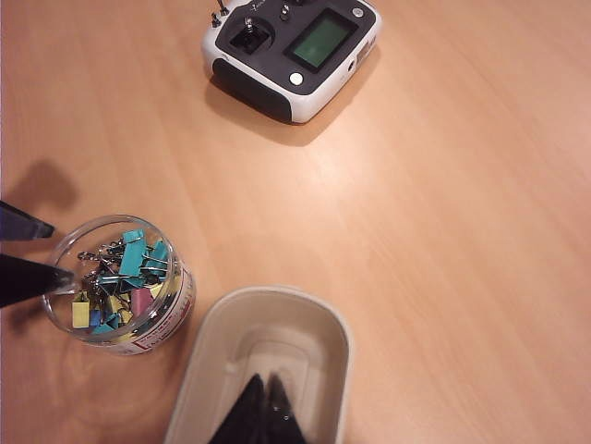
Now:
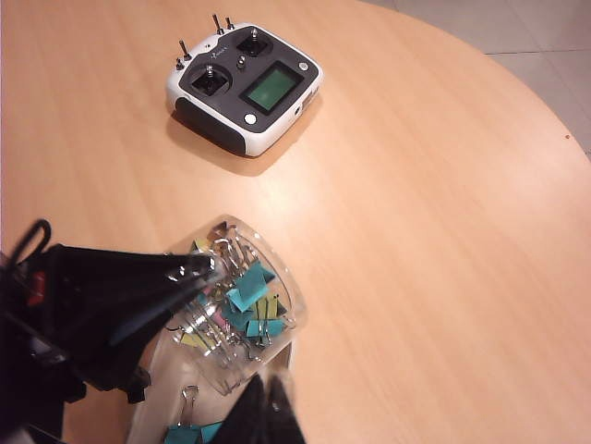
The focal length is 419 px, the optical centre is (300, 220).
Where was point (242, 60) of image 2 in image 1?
[286, 10]
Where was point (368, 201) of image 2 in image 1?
[438, 170]
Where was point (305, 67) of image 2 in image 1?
[359, 13]
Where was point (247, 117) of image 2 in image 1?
[293, 77]
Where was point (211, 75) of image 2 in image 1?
[250, 30]
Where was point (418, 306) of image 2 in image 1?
[502, 298]
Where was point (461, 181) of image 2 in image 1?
[554, 143]
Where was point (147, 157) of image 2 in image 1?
[185, 129]
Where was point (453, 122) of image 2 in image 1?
[543, 70]
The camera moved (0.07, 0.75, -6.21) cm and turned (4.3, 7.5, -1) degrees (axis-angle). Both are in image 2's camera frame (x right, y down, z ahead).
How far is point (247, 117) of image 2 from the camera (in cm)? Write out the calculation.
Match in image 1: (293, 77)
Lens distortion: small
With the camera's turn undone = (293, 77) rotated by (-4.3, -7.5, 1) degrees = (241, 109)
Disparity in y = 109 - 117 = -8 px, too small to triangulate
Depth ~ 49.4 cm
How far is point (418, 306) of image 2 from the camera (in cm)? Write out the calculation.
Match in image 1: (502, 298)
Lens distortion: small
With the camera's turn undone = (502, 298) rotated by (-4.3, -7.5, 1) degrees = (439, 329)
Disparity in y = 329 - 306 = 23 px
Pixels from centre = 329 - 220 = 109 px
Depth = (focal length * move down - pixels from centre * move ahead) / disparity = (419 * 0.75 - 109 * (-6.21)) / 23 = (314.25 - (-676.89)) / 23 = 991.14 / 23 = 43.1 cm
